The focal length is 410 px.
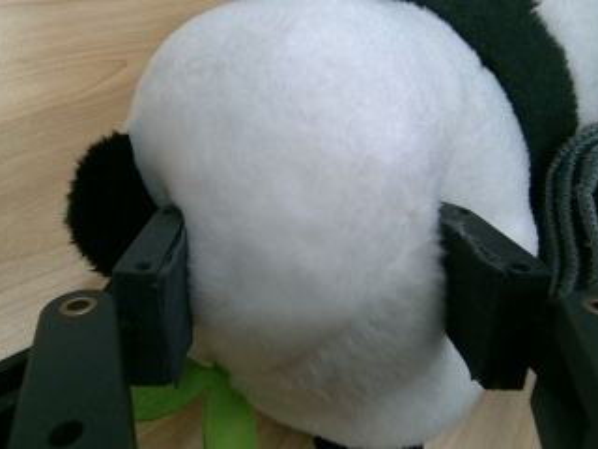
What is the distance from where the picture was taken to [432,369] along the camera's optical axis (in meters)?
0.096

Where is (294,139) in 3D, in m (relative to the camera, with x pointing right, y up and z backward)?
(-0.001, 0.017, -0.082)

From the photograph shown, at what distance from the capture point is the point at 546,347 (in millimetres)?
72

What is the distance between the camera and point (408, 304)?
8.9 cm

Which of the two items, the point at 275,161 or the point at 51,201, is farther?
the point at 51,201

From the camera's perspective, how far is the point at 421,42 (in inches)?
3.86

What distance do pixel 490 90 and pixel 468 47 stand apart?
0.047 feet

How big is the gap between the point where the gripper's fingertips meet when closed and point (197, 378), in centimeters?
6.3

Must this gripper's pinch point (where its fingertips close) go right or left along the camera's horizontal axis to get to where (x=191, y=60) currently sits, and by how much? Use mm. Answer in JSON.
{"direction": "left", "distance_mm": 26}

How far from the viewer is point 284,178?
8.2 cm

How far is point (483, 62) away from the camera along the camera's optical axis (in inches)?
4.95

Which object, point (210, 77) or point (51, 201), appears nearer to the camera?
point (210, 77)

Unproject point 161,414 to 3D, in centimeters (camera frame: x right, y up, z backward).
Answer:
(-4.5, -6.1, -12.8)

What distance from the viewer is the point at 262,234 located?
83 mm

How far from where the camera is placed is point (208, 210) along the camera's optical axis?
0.087m

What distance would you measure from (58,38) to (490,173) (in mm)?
203

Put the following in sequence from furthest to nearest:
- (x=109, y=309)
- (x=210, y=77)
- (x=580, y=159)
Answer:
(x=580, y=159) → (x=210, y=77) → (x=109, y=309)

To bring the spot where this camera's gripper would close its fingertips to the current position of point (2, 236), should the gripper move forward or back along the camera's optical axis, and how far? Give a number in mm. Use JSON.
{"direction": "forward", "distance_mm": 21}

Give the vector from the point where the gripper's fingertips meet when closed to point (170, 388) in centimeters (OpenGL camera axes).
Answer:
(-4.4, -4.7, -1.8)

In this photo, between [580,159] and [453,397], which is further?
[580,159]

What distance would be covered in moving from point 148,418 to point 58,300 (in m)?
0.073

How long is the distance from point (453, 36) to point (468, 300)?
7.9cm

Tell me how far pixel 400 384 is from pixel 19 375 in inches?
3.05

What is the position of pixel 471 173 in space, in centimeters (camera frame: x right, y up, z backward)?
(4.1, 1.2, -10.0)

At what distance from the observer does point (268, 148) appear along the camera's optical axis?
3.24 inches

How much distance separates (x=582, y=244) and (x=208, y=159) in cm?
11.9

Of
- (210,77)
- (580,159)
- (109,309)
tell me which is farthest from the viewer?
(580,159)
